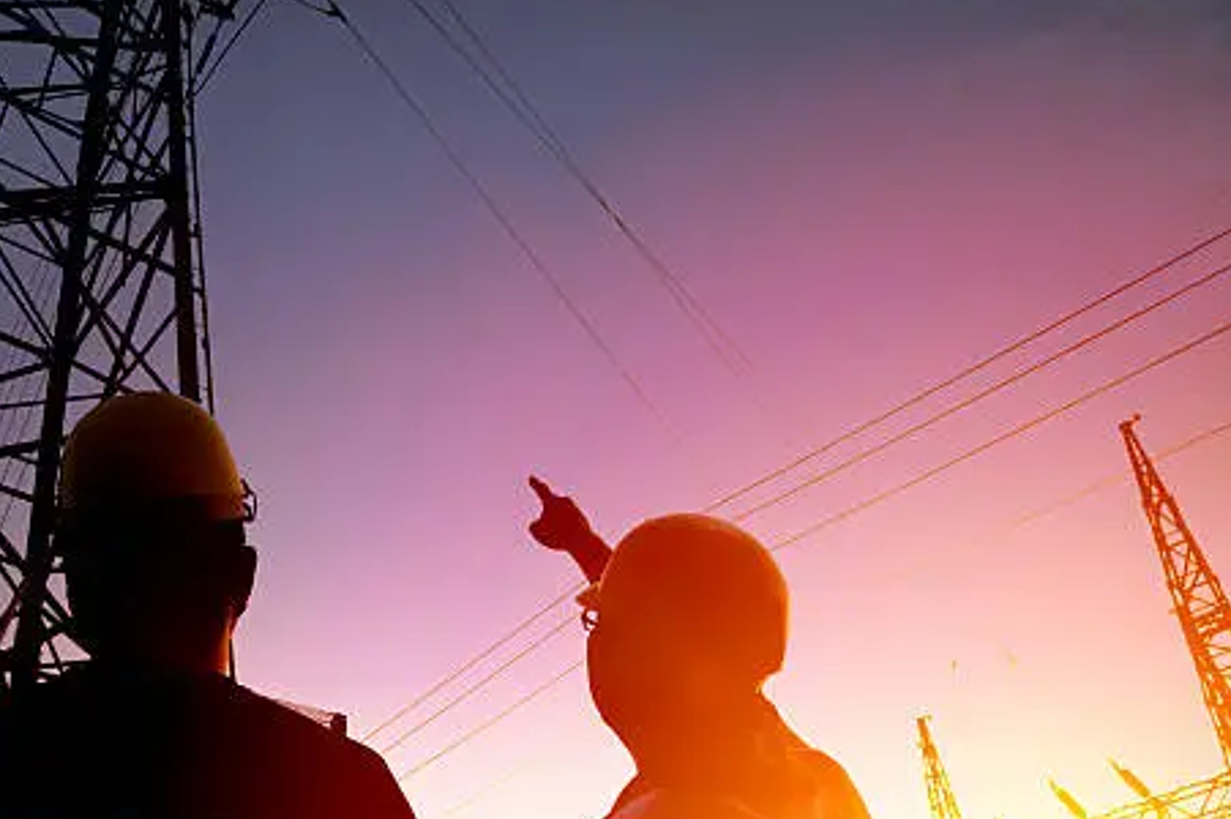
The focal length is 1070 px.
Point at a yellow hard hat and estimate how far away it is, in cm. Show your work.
Location: (697, 591)
Edges: (610, 561), (784, 618)
Size in pixels = √((784 - 610)² + (618 - 561)²) = 183 px
True size ≈ 23.7 cm
Depth = focal length · true size / size in pixels = 1070 · 23.7 / 183 = 138.6 cm
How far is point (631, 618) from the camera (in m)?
1.380
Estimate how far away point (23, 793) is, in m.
1.124
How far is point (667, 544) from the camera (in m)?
1.389
